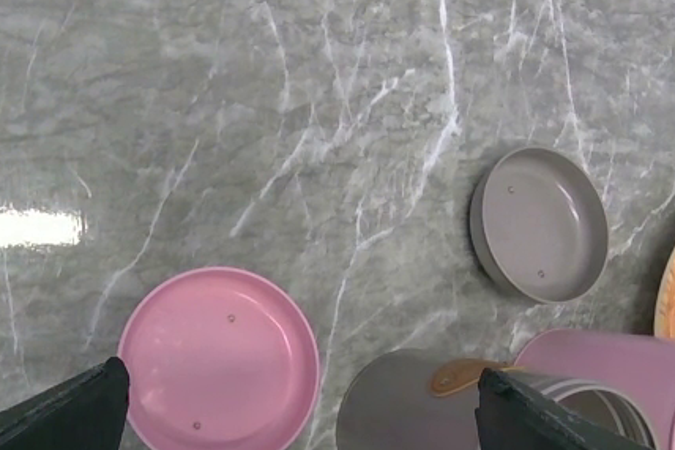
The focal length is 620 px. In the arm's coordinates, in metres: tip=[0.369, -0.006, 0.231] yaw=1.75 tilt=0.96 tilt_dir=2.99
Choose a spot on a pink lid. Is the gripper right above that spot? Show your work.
Pink lid: at (220, 354)
Going straight down, the gripper lands at: (157, 338)
Error right in the picture ~ 0.036 m
Error up in the picture ~ -0.010 m
Picture right, in the arm's axes = (cos(yaw), sin(yaw)) = (cos(1.75), sin(1.75)) = (-0.178, 0.984)
Picture up, in the arm's axes = (-sin(yaw), cos(yaw)) = (-0.984, -0.178)
Move = error right * picture right + error up * picture up = 0.036 * (-0.178, 0.984) + (-0.010) * (-0.984, -0.178) = (0.003, 0.037) m
New position = tip + move = (0.369, -0.006) + (0.003, 0.037) = (0.372, 0.031) m
Length of the move = sqrt(0.003**2 + 0.037**2) = 0.037 m
Lined up (within 0.02 m)? 0.037 >= 0.02, so no
